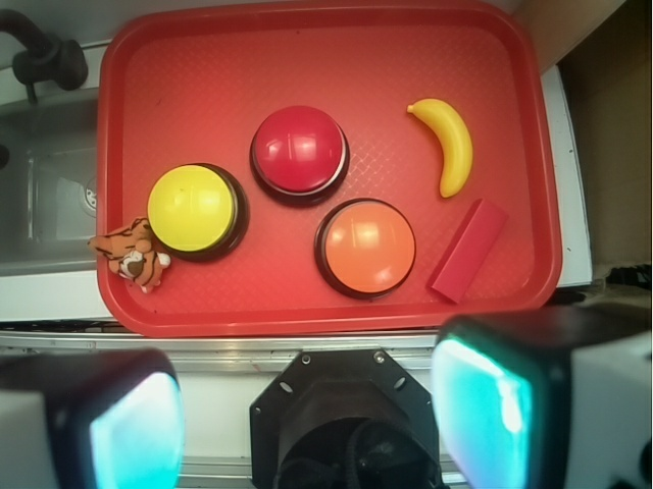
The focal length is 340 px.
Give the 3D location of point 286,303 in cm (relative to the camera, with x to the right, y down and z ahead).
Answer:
(-2.1, 4.8, 29.9)

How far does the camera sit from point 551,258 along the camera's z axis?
286 millimetres

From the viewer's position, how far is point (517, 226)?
301mm

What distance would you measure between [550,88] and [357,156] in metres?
0.20

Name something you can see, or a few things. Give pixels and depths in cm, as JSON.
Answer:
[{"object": "plush tiger", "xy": [132, 255], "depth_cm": 27.9}]

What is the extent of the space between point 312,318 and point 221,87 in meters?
0.23

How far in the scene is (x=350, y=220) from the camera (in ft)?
0.91

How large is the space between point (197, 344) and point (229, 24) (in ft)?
0.98

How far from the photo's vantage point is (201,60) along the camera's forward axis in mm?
311

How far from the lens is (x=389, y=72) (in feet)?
1.01

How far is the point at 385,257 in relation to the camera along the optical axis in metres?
0.27

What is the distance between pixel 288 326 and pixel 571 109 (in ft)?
1.12

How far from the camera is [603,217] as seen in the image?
28.7 centimetres

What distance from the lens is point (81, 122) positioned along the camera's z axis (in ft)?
1.04

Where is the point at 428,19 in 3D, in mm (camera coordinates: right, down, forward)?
(112, -219, 306)
